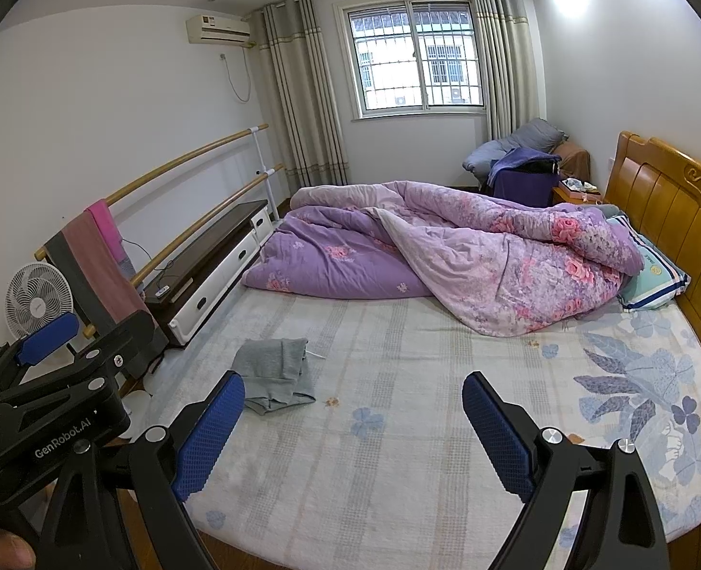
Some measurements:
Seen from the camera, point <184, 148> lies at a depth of 1.8 meters.
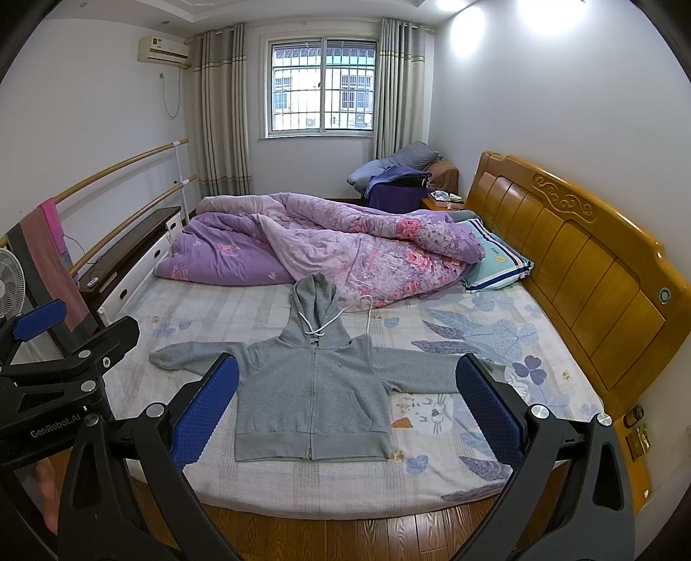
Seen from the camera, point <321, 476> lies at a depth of 0.5 meters.
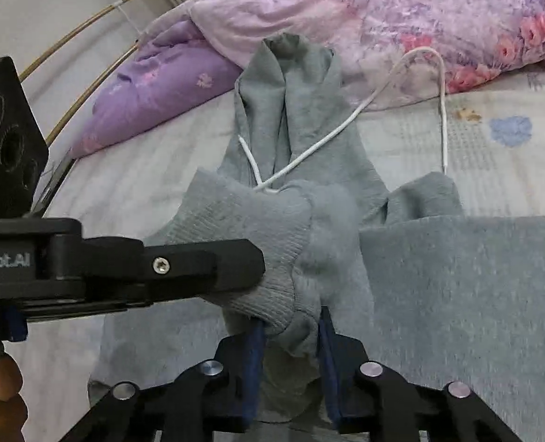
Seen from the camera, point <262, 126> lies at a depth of 0.4 meters.
